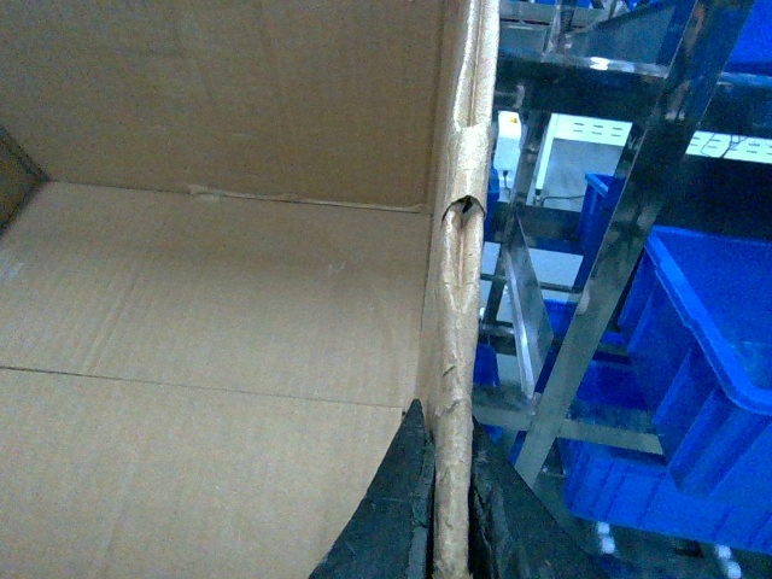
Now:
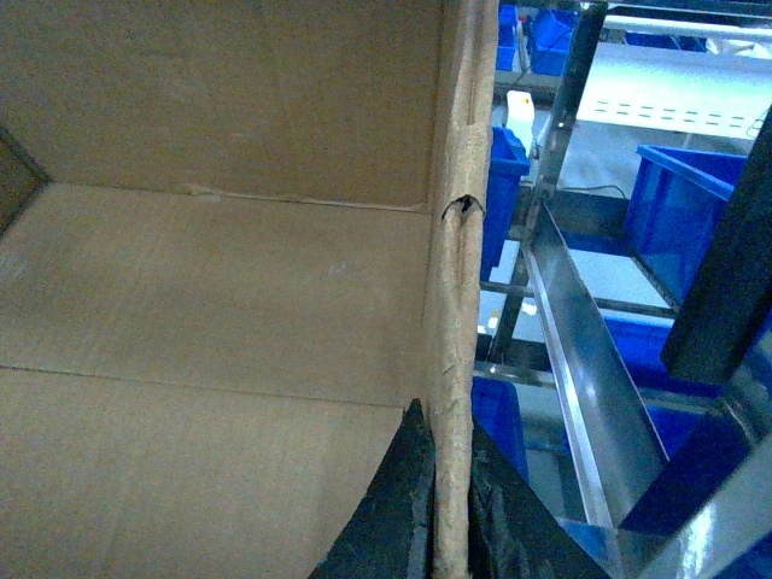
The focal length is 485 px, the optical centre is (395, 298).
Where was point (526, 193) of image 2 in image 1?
[505, 204]
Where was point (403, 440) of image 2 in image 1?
on the gripper
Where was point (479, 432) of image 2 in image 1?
on the gripper
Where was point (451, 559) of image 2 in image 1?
on the gripper
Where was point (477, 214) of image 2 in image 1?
on the gripper
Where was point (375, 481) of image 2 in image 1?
on the gripper
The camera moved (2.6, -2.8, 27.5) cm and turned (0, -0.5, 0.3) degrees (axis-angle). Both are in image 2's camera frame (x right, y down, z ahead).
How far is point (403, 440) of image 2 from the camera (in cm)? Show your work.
Same point in image 1: it moves with the camera, so can't triangulate
Depth ~ 8.0 cm
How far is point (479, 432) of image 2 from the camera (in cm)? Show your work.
Same point in image 1: it moves with the camera, so can't triangulate
Depth ~ 8.2 cm
